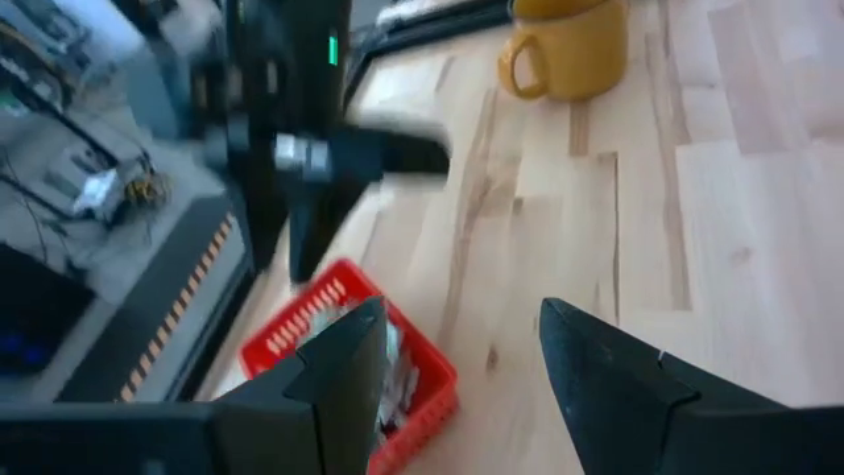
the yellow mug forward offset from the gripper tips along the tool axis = 13.2 inches
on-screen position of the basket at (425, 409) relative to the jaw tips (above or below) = below
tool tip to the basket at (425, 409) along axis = 3.9 inches
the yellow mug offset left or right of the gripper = right 4.7 inches
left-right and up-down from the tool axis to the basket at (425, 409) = left 0.4 inches, then down 4.6 inches
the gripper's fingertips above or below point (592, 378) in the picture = above
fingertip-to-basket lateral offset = left 0.4 inches
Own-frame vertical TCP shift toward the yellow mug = up
